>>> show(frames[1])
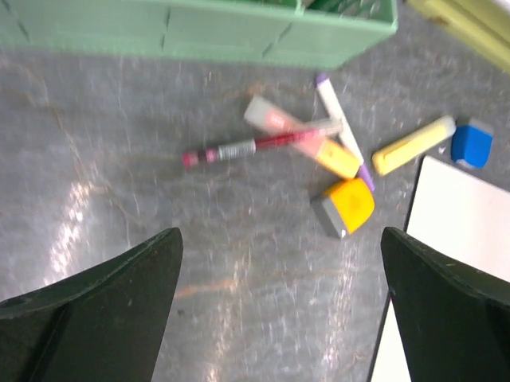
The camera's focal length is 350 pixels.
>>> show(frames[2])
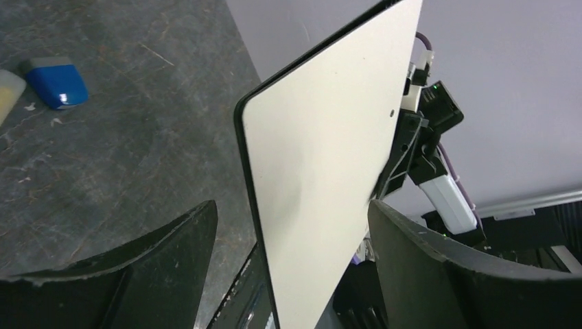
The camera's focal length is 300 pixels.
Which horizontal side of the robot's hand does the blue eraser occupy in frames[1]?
Right
